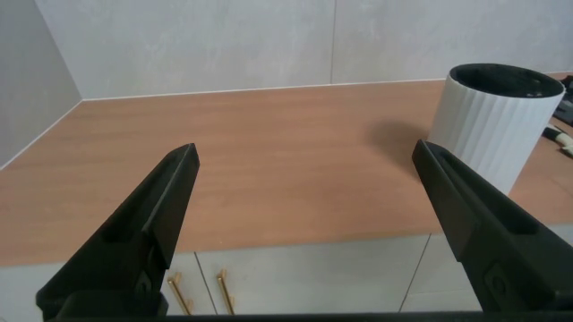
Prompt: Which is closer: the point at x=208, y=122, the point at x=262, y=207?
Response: The point at x=262, y=207.

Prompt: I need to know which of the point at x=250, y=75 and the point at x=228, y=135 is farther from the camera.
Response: The point at x=250, y=75.

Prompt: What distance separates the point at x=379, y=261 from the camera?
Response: Approximately 0.481 metres.

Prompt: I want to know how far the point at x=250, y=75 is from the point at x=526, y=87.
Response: Approximately 0.654 metres.

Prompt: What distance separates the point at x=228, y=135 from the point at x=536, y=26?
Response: Approximately 0.928 metres.

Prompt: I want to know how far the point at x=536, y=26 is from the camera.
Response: Approximately 0.835 metres.

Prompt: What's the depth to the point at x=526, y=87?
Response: Approximately 0.380 metres.

